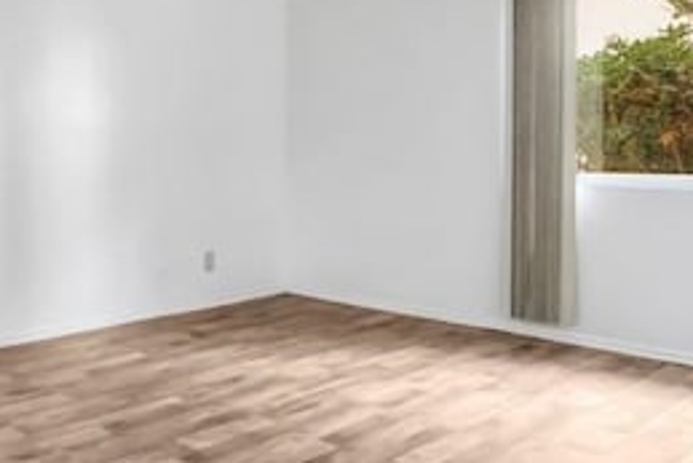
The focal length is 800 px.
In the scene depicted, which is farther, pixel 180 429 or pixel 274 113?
pixel 274 113

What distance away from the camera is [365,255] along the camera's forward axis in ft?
17.8

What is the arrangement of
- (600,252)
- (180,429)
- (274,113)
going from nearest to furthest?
(180,429)
(600,252)
(274,113)

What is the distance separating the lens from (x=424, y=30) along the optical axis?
5.03 meters

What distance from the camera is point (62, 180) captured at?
421 cm

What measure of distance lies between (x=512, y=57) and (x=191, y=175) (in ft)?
6.57

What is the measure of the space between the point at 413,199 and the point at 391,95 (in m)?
0.67

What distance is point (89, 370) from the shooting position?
3.69 meters

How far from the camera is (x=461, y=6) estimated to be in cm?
490

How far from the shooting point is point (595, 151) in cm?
474

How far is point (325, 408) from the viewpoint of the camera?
3.44 meters

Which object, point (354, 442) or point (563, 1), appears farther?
point (563, 1)

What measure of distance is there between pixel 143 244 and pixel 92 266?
1.30ft

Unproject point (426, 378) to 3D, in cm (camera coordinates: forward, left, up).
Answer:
(396, -32, -65)

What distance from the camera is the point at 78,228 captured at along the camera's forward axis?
171 inches

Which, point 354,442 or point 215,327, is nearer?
point 354,442

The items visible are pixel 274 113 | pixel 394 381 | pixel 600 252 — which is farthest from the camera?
pixel 274 113

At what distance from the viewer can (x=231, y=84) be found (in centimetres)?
525

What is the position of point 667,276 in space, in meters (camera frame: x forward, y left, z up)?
(4.53, -1.51, -0.19)

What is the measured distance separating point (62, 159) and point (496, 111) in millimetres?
2474

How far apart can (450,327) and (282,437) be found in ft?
6.95

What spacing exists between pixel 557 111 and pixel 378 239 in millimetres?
1363

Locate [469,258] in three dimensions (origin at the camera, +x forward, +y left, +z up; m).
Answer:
(5.02, -0.66, -0.13)
